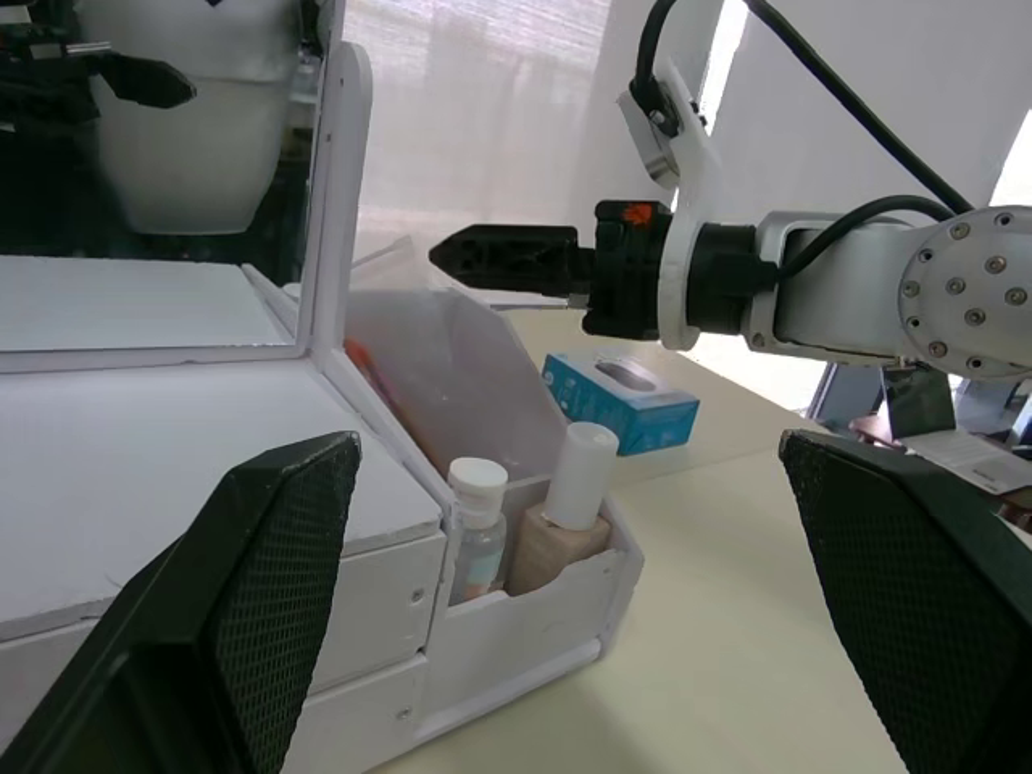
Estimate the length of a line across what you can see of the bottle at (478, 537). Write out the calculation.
True span ≈ 5.5 cm
Endpoints: (478, 460), (478, 595)
Span in pixels = 595 - 460 = 135 px
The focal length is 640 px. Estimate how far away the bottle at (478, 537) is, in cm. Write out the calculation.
Depth = focal length * true span / span in pixels = 640 * 5.5 / 135 = 26.1 cm
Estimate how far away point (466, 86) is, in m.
0.818
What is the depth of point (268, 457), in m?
0.083
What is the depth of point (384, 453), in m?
0.233
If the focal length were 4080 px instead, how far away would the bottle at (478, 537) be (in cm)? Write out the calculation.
Depth = focal length * true span / span in pixels = 4080 * 5.5 / 135 = 166.2 cm
